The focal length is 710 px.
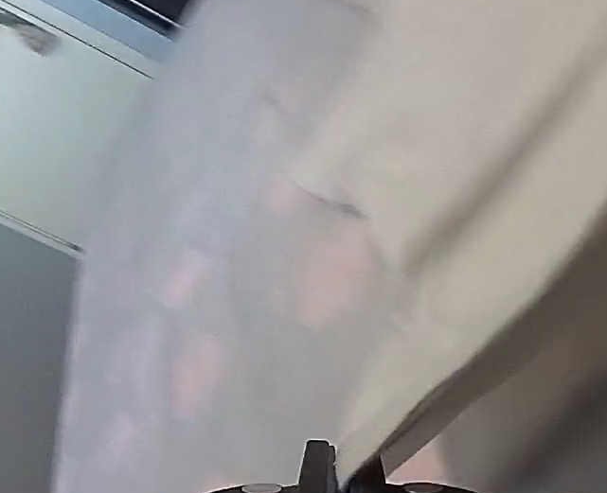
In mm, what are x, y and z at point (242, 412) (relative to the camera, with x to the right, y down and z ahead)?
(-40, 108, 453)

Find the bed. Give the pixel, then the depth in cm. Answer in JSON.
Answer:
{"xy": [187, 321], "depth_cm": 62.5}

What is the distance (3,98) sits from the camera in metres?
2.49

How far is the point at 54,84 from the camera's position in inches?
98.38

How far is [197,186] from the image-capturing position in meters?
0.79

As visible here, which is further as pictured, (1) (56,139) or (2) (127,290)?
(1) (56,139)

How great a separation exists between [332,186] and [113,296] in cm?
55.8

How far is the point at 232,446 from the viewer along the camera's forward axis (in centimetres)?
44.6

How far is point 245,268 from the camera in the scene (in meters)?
0.56

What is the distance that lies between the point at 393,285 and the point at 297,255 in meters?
0.13

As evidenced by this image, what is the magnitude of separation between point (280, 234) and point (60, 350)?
6.629 feet

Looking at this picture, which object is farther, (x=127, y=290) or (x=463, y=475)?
(x=127, y=290)

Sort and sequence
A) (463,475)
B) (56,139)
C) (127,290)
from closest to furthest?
(463,475) → (127,290) → (56,139)

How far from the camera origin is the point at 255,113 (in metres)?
0.72

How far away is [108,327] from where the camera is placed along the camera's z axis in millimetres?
871

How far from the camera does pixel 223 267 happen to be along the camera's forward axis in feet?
1.97

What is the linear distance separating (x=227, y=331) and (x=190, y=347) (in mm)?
72

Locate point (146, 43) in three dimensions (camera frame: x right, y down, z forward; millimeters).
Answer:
(-584, -755, 2499)
